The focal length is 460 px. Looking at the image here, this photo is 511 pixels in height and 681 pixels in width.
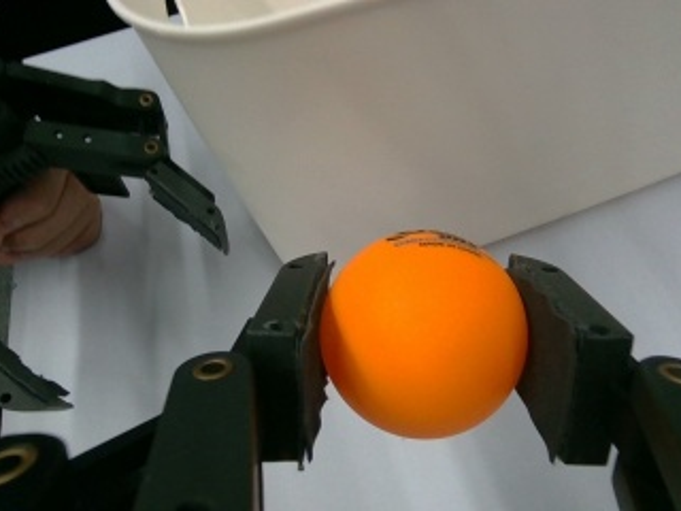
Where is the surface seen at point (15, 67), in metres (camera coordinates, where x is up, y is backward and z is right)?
(0.072, -0.185, -0.124)

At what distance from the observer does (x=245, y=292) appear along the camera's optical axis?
0.240 m

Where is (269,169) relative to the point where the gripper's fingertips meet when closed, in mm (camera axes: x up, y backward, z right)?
(33, -30, -38)

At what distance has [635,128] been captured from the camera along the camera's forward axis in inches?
6.70

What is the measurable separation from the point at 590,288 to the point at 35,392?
0.746 ft

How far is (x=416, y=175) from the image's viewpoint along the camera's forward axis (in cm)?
15.9

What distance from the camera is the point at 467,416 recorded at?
0.221ft

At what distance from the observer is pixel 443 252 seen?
0.238 feet

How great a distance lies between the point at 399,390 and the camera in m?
0.067

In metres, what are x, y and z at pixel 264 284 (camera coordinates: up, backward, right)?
(-0.015, -0.240, -0.038)

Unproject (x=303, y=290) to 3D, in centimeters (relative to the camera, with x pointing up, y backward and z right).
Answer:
(-0.6, -7.7, -0.6)

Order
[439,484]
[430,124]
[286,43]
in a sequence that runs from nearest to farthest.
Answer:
[286,43]
[430,124]
[439,484]

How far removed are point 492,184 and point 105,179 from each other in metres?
0.171

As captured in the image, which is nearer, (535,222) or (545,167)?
(545,167)

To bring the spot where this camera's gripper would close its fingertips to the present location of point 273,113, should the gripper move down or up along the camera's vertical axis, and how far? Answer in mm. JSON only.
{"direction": "up", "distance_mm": 42}

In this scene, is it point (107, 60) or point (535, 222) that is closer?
point (535, 222)

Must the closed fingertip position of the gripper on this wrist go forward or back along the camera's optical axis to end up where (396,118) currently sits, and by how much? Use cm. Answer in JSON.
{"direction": "forward", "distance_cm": 2.0}

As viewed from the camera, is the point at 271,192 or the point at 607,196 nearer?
the point at 271,192

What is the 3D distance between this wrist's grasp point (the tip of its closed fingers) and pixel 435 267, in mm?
42

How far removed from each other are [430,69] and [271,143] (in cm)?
4.7

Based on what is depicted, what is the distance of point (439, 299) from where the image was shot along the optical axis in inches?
2.65

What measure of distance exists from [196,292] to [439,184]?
0.142 metres

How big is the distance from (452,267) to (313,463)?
0.500 ft

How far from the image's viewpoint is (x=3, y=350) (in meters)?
0.166

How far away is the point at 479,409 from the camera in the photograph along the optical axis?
0.222 feet

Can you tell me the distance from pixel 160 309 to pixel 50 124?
10.0 centimetres

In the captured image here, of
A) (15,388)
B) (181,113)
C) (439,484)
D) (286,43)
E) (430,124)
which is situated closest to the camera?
(286,43)
